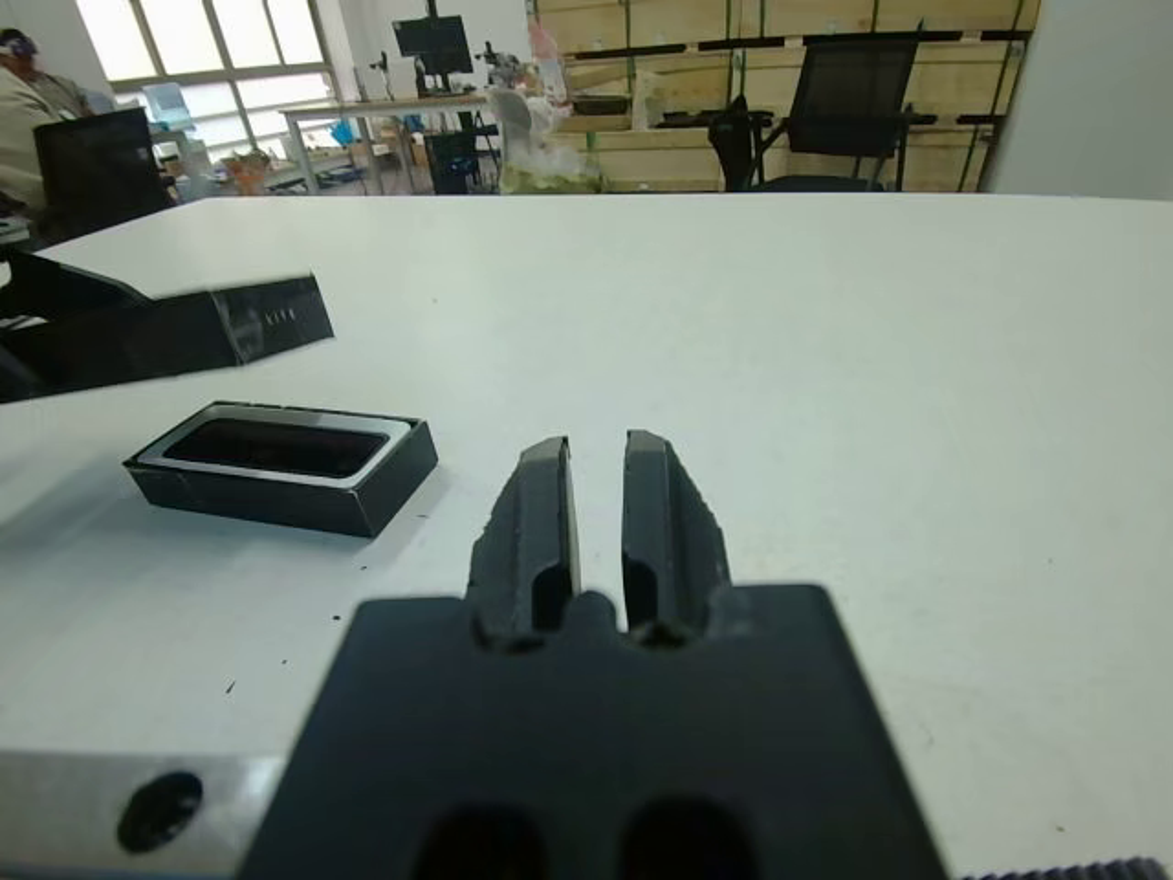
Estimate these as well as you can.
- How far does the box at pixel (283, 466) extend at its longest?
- around 0.110 meters
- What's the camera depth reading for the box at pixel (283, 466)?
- around 0.198 meters
